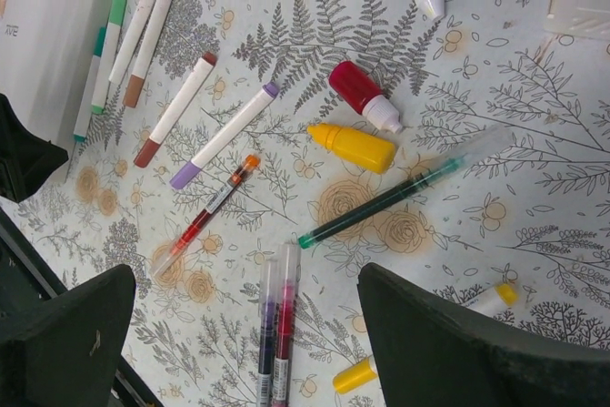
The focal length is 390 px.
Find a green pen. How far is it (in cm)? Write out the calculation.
Position in the image: (473, 150)
Opposite edges: (298, 239), (508, 132)
Size in the image = √((508 - 298)² + (239 - 132)²) = 236 px
Actual size ≈ 14.2 cm
Distance from the camera = focal length × actual size / size in the image = 390 × 14.2 / 236 = 23.5 cm
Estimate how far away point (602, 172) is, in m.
0.199
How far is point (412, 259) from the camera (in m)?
0.246
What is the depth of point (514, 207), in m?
0.218
